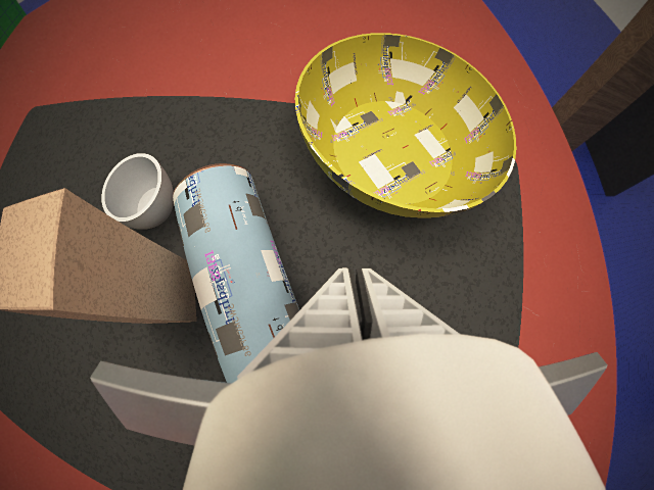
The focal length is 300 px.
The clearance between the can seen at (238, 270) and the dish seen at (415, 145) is 4 centimetres.
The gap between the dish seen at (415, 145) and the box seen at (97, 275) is 10 centimetres.
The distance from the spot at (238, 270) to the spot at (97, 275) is 7 centimetres.
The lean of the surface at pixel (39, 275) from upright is 90°.
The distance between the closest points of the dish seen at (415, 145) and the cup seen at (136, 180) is 9 centimetres.
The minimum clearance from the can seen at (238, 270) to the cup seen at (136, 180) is 1 centimetre.
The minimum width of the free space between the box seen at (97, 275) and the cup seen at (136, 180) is 2 centimetres.
